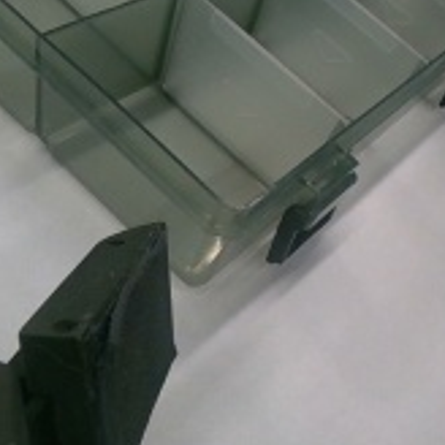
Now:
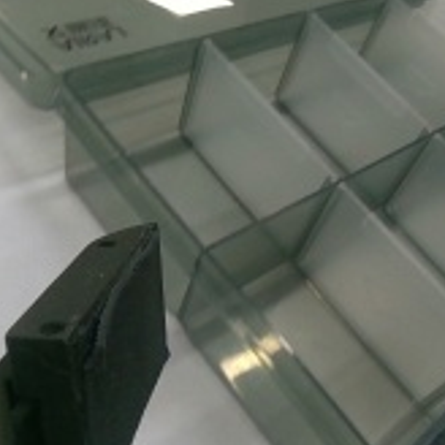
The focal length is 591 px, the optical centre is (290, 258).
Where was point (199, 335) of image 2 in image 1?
[63, 150]
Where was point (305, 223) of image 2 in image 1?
[157, 32]
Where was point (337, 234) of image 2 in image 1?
[191, 42]
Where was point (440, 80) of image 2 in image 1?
out of view
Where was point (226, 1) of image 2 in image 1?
out of view
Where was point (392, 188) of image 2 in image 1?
[252, 11]
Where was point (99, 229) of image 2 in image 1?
out of view
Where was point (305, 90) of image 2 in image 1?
out of view
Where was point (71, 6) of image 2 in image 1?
out of view
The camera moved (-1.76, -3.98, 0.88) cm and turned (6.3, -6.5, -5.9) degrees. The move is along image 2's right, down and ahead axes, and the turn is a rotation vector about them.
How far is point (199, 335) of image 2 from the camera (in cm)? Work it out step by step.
Same point in image 1: (63, 150)
Lens distortion: small
With the camera's turn undone = (63, 150) rotated by (-6.3, 6.5, 5.9) degrees = (148, 200)
Parallax in y = 200 - 335 = -135 px
Pixels from centre = 200 - 258 = -58 px
Depth = (focal length × move down - pixels from centre × move ahead) / parallax = (591 × (-3.98) - (-58) × 0.88) / (-135) = (-2352.18 - (-51.04)) / (-135) = -2301.14 / (-135) = 17.0 cm
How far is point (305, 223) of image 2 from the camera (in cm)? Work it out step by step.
Same point in image 1: (157, 32)
Lens distortion: small
With the camera's turn undone = (157, 32) rotated by (-6.3, 6.5, 5.9) degrees = (249, 98)
Parallax in y = 98 - 223 = -125 px
Pixels from centre = 98 - 258 = -160 px
Depth = (focal length × move down - pixels from centre × move ahead) / parallax = (591 × (-3.98) - (-160) × 0.88) / (-125) = (-2352.18 - (-140.8)) / (-125) = -2211.38 / (-125) = 17.7 cm
